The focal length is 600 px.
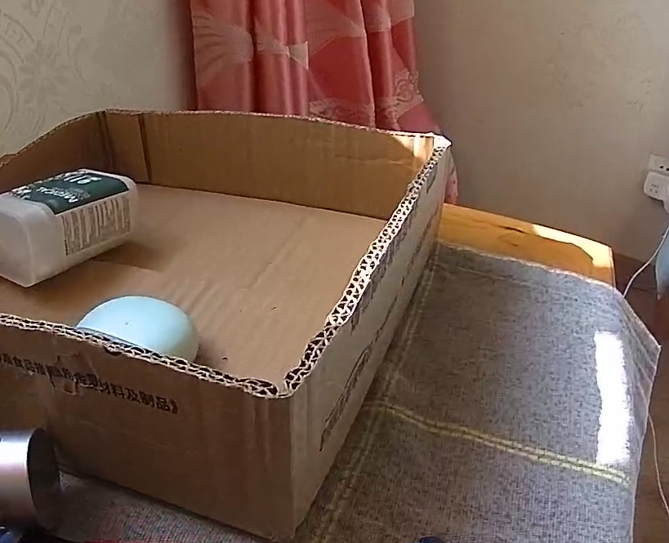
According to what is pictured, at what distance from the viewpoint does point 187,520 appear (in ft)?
0.691

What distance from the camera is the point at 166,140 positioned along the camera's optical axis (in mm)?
419

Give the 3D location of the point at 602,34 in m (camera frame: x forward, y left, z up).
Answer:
(1.179, -0.601, 0.539)

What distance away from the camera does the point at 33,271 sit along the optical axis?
11.59 inches

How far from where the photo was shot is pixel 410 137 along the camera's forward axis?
0.365 metres

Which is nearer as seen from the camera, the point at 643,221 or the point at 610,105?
the point at 610,105

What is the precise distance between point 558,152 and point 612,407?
1.186 meters

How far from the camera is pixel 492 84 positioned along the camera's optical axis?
1.312 metres

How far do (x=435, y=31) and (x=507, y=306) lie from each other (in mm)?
1110

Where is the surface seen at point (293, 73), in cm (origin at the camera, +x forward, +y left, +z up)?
(89.2, 5.1, 30.1)

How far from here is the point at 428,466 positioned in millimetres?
242

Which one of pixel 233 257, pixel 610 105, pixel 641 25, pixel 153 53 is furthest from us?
pixel 610 105

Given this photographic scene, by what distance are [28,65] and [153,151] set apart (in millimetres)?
291

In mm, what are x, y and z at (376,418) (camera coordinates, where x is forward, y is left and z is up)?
(262, -19, -64)

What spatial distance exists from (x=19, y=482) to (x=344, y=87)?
3.148 ft

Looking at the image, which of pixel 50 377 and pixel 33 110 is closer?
pixel 50 377

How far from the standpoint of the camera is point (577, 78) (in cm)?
124.8

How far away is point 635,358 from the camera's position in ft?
1.074

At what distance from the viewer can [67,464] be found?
0.221m

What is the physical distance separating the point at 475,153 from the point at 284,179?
1.086 m

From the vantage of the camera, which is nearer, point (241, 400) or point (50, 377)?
point (241, 400)

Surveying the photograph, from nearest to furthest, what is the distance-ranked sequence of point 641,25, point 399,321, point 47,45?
point 399,321
point 47,45
point 641,25

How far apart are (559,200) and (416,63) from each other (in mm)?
455
